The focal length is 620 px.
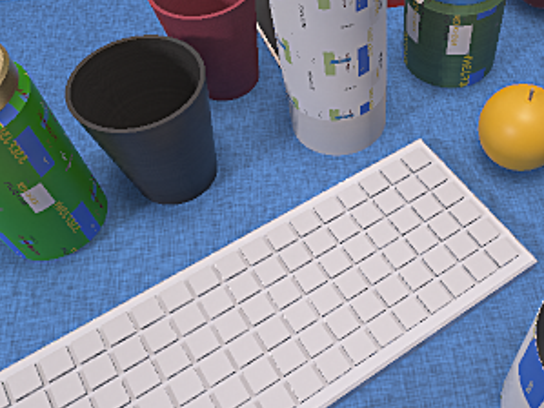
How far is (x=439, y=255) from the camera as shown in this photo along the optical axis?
0.395 meters

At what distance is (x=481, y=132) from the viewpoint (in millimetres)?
428

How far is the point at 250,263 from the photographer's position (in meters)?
0.414

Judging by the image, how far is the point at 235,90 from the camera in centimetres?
51.5

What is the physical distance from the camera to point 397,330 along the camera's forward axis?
1.219ft

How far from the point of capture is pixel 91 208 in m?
0.447

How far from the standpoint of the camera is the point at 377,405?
365 mm

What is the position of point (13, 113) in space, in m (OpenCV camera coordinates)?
(-0.136, -0.049, 0.364)

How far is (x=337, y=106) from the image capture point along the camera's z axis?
1.413ft

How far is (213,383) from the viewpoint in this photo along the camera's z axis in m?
0.373
